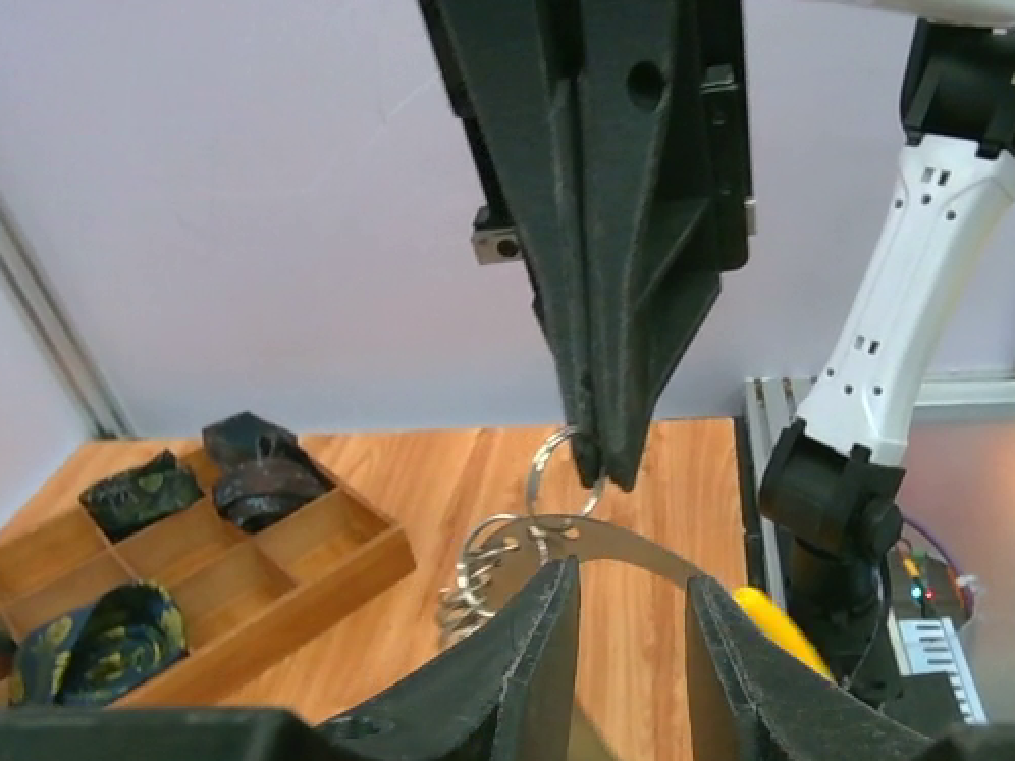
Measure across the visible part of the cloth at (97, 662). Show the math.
Actual size ≈ 6.5 cm
Edges: (72, 612), (115, 696)
Size in the image = √((115 − 72)² + (696 − 612)²) = 94 px
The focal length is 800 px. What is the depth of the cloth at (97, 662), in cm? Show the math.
Distance from the camera = focal length × actual size ÷ size in the image = 800 × 6.5 ÷ 94 = 55.3 cm
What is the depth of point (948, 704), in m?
0.53
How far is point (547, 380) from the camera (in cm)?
86.0
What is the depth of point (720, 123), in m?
0.19
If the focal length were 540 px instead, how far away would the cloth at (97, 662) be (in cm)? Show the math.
Distance from the camera = focal length × actual size ÷ size in the image = 540 × 6.5 ÷ 94 = 37.3 cm
